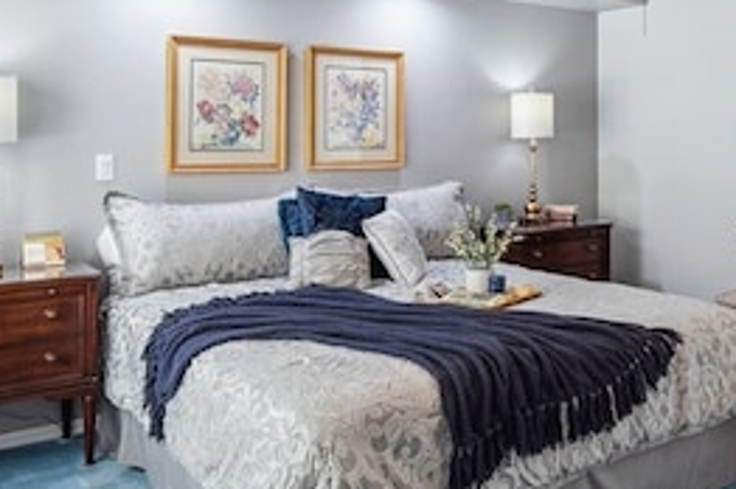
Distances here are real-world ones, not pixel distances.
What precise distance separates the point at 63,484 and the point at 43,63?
5.97 feet

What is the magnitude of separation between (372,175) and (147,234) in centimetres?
149

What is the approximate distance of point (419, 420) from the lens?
2651mm

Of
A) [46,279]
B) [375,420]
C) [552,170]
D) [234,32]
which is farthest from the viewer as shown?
[552,170]

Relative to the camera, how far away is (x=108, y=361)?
165 inches

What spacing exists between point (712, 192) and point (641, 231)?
0.67 m

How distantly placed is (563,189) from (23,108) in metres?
3.30

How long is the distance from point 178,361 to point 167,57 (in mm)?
1904

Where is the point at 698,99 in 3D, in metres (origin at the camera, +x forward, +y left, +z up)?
(5.31, -2.02, 0.88)

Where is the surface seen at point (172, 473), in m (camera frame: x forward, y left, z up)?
(3.52, 0.65, -0.79)

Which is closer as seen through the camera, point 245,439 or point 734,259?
point 245,439

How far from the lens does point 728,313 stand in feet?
11.3

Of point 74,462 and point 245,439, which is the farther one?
point 74,462

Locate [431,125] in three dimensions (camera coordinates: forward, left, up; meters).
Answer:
(5.51, -0.39, 0.72)

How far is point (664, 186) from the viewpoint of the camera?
222 inches

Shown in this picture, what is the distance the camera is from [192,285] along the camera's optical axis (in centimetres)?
429

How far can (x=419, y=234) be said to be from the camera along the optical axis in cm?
490

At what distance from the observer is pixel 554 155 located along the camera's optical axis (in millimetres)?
6018

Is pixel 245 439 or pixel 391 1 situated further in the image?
pixel 391 1

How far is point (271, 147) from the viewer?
4.99 m

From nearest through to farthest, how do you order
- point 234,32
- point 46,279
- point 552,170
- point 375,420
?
point 375,420, point 46,279, point 234,32, point 552,170

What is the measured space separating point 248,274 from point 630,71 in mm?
2949

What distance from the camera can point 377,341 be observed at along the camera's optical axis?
3.12m
